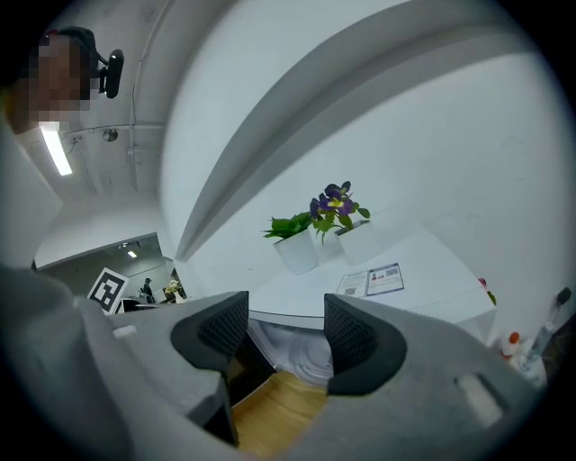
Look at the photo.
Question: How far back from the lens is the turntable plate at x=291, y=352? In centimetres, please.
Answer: 32.3

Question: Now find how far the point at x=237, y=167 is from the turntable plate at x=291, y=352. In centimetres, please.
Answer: 75.5

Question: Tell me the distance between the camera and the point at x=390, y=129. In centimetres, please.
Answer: 27.1

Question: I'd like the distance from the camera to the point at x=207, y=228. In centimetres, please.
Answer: 103.6

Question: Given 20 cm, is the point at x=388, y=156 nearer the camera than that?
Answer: Nope.

